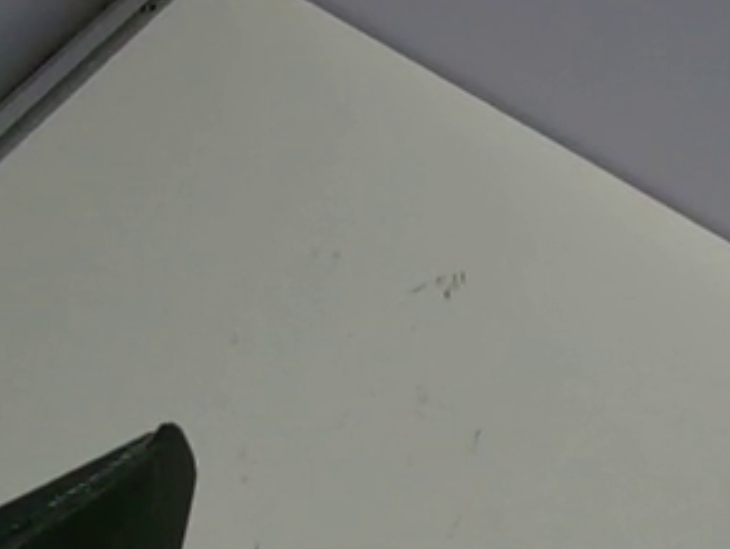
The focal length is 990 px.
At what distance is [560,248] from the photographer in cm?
65.5

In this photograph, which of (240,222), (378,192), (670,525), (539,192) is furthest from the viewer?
(539,192)

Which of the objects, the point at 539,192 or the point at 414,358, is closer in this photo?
the point at 414,358

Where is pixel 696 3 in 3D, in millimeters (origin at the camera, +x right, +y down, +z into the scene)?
(210, -172, 613)

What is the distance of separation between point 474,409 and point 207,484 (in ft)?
0.514

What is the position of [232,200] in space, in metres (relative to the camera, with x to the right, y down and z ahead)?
(-0.075, -0.043, 0.599)

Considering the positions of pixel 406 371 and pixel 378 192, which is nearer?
pixel 406 371

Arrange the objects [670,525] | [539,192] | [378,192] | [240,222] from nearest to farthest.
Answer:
1. [670,525]
2. [240,222]
3. [378,192]
4. [539,192]

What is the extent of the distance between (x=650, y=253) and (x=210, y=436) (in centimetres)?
34.3

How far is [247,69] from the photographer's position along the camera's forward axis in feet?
2.192

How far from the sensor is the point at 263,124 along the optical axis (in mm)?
643

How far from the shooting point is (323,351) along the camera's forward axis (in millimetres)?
553

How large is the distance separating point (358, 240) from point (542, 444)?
6.53 inches

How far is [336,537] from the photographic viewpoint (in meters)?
0.489

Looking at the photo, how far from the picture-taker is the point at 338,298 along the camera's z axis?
1.895ft

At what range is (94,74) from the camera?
62.7 cm

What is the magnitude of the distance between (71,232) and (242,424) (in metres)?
0.142

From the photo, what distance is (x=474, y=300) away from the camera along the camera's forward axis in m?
0.605

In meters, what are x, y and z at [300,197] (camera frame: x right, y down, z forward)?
(-0.037, -0.046, 0.616)

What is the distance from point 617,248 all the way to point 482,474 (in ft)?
0.717

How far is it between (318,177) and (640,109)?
0.232 metres

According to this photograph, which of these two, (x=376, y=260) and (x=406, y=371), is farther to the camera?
(x=376, y=260)

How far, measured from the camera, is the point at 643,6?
62.9 cm
